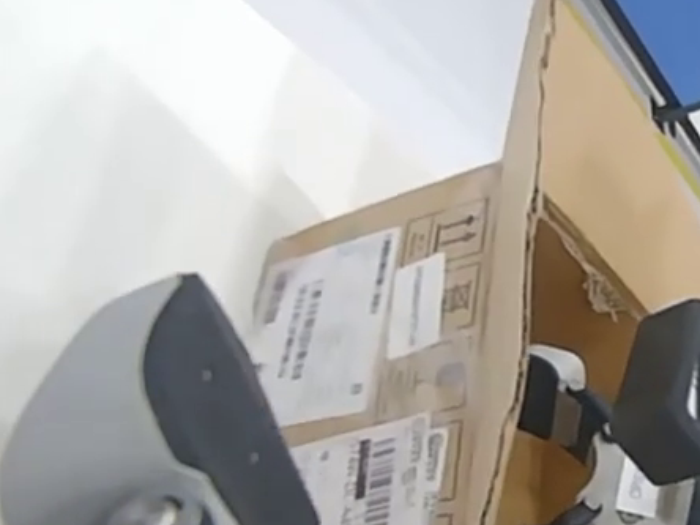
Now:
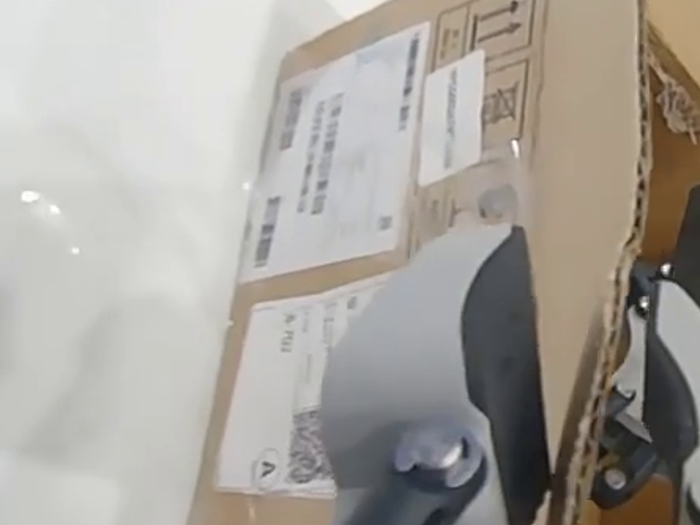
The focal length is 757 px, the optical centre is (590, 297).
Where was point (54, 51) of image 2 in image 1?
[82, 240]
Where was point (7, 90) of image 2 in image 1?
[41, 272]
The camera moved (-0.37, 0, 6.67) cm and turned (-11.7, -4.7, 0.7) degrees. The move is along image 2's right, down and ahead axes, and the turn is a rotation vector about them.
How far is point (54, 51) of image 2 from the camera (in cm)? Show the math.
In image 1: (82, 240)
Lens distortion: too large to triangulate
Depth by eye ≈ 27.0 cm
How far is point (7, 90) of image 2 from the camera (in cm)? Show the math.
In image 1: (41, 272)
Lens distortion: too large to triangulate
Depth by eye ≈ 25.5 cm
